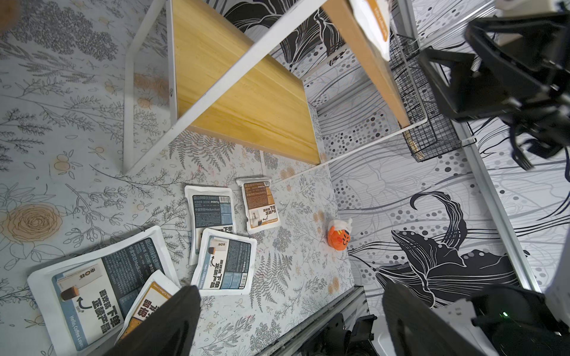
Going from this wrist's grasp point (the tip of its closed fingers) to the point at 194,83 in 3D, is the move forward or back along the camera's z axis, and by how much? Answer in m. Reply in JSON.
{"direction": "forward", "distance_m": 0.137}

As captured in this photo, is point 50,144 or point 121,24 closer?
point 50,144

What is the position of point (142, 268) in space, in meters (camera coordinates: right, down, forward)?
(-0.194, 0.112, 0.268)

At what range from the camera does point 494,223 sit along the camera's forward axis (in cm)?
55.0

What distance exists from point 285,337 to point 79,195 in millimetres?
430

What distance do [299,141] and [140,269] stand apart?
30.8cm

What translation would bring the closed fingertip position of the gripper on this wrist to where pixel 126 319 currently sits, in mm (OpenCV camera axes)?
(-185, 100, 133)

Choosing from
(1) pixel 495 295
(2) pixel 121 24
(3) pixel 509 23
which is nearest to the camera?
(3) pixel 509 23

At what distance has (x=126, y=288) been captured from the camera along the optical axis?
0.249 metres

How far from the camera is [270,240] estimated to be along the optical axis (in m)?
0.477

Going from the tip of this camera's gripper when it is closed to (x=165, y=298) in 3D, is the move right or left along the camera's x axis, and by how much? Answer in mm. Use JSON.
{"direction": "left", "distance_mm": 163}

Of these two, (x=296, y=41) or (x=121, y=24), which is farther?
(x=296, y=41)

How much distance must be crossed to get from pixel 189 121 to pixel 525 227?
816mm

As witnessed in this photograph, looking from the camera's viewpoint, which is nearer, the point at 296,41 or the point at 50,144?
the point at 50,144

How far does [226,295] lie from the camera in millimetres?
357

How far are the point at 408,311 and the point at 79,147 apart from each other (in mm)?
381

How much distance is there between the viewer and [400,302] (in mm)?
79

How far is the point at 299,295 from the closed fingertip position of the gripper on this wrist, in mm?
457

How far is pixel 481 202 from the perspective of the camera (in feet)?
1.940

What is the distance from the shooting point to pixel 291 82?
43.1 centimetres

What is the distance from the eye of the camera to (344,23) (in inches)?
5.45

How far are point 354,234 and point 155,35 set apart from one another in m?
0.832

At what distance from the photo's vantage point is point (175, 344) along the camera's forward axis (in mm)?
82

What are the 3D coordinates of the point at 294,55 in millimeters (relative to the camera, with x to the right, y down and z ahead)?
(21, -389, 675)

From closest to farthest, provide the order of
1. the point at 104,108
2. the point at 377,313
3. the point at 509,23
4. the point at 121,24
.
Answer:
the point at 509,23
the point at 104,108
the point at 121,24
the point at 377,313

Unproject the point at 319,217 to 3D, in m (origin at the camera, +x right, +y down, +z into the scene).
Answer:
(0.104, 0.122, 0.674)

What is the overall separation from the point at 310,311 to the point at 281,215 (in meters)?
0.237
